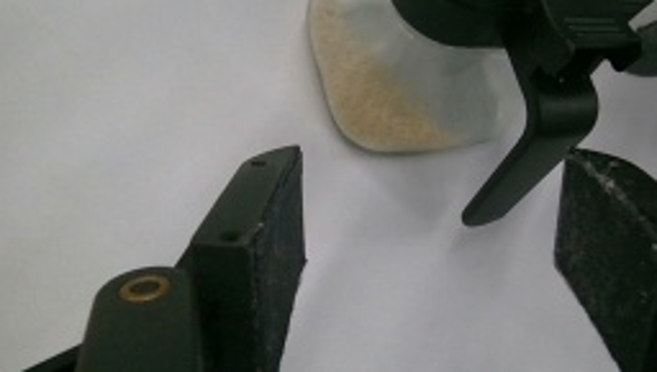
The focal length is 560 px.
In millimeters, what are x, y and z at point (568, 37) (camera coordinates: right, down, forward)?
(53, -33, 119)

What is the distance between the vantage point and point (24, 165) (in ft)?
0.555

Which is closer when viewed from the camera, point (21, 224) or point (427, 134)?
point (21, 224)

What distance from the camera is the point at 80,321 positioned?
157mm

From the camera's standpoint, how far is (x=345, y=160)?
19.5 cm

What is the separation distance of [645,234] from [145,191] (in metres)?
0.142

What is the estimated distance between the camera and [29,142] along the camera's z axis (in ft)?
0.565

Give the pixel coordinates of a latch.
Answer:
(532,137)

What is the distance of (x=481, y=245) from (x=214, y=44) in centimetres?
11.8

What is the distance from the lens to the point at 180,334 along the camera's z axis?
2.51 inches

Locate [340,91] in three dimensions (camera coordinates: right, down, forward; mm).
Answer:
(5, -34, 198)

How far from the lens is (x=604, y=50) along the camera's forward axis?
0.122 m

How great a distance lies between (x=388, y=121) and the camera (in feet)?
0.641

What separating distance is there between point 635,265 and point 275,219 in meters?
0.053

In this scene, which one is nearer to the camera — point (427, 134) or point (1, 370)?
point (1, 370)

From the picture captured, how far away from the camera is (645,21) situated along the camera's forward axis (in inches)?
10.30

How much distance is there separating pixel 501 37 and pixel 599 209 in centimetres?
6.2

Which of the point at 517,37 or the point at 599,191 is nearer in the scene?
the point at 599,191
